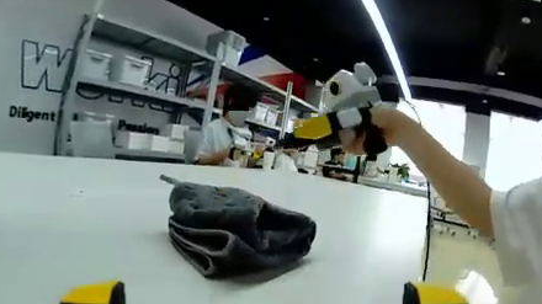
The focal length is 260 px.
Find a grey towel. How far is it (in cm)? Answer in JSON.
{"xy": [227, 230], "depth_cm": 29.0}
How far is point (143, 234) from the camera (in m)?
0.34
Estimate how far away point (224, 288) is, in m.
0.25
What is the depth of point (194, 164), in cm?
176.1
